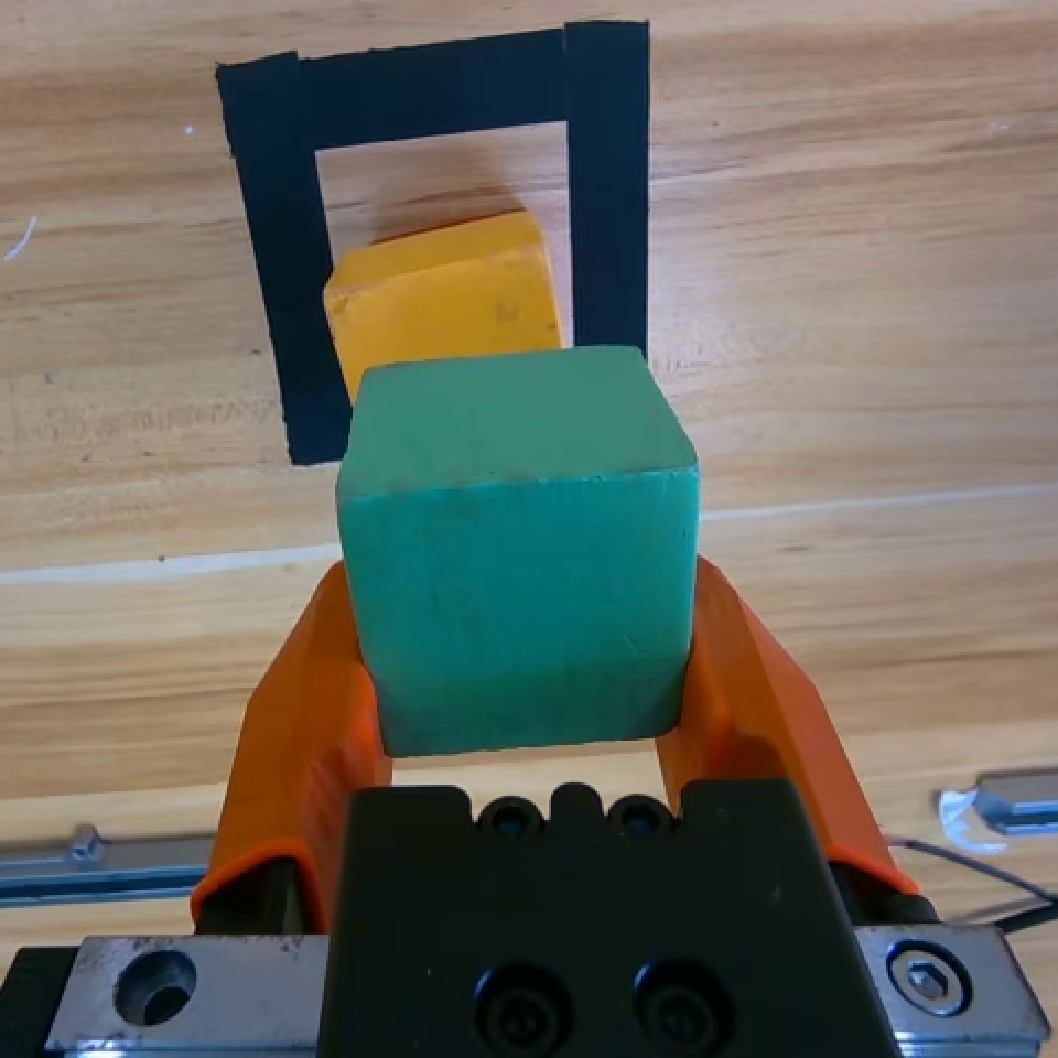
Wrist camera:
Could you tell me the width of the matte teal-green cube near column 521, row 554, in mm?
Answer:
40 mm
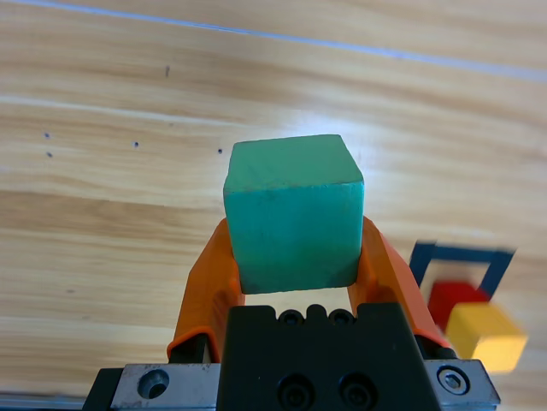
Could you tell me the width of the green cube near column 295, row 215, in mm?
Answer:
41 mm
